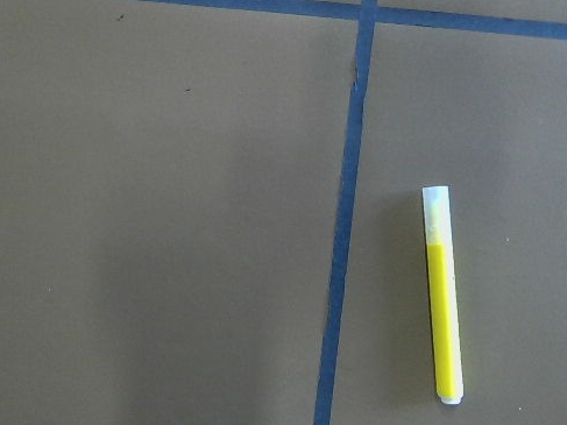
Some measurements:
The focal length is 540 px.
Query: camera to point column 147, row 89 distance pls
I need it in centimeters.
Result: 35.5 cm
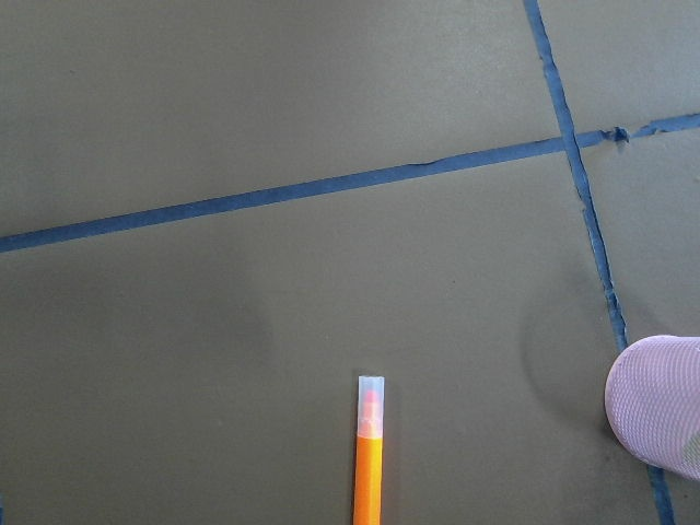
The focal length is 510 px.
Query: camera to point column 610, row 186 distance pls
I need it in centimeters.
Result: 34.4 cm
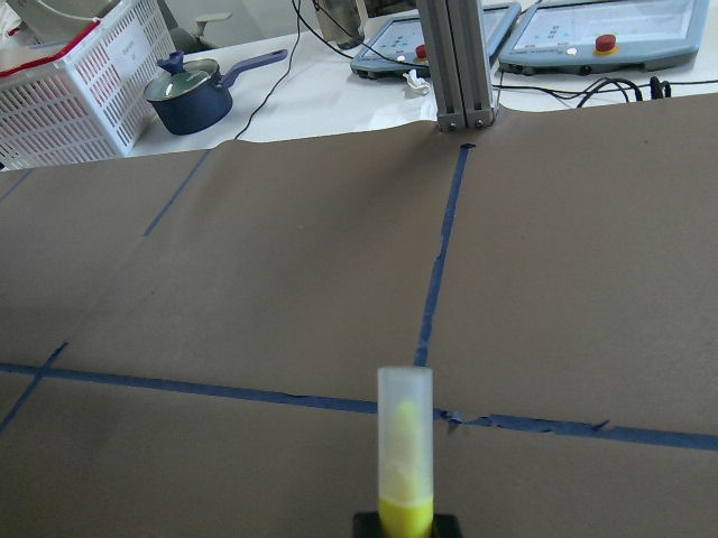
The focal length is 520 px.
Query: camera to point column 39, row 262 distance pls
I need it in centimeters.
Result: 70.9 cm
